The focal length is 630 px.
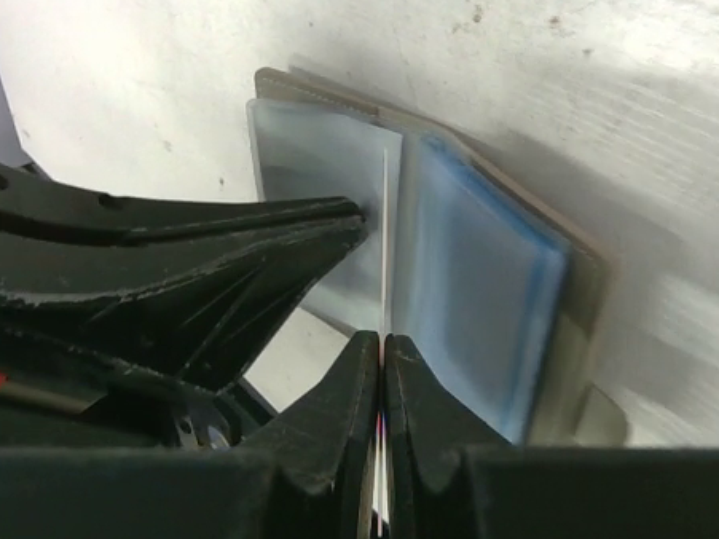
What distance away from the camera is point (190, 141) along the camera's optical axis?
325 mm

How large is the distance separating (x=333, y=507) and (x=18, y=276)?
0.140 m

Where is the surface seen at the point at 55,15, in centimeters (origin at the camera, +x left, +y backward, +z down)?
(18.8, -39.4, -15.7)

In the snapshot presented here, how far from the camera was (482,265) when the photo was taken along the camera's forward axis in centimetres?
18.6

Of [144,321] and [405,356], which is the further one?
[144,321]

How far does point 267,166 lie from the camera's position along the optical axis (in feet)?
0.835

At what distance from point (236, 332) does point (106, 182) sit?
0.905ft

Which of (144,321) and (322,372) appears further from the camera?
(322,372)

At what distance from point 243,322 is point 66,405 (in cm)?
6.3

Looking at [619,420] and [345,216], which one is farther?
[345,216]

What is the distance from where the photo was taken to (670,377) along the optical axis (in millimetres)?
166

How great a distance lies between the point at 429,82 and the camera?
189 millimetres

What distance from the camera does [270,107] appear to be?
0.238m

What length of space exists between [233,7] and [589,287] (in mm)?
176

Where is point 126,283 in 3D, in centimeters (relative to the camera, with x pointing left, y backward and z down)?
(6.4, -17.5, 0.4)

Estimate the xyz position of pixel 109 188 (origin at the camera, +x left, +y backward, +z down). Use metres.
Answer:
(0.177, -0.453, -0.057)

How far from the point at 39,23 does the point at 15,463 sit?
46.5 centimetres

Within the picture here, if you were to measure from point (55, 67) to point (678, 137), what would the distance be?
0.420m

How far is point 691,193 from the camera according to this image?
5.59 inches

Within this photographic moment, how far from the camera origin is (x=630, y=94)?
144 mm

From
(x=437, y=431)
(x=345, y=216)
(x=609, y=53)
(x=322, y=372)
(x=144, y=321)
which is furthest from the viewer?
(x=322, y=372)

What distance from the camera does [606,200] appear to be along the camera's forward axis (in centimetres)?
16.0

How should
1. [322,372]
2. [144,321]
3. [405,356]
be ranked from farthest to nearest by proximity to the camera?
1. [322,372]
2. [144,321]
3. [405,356]
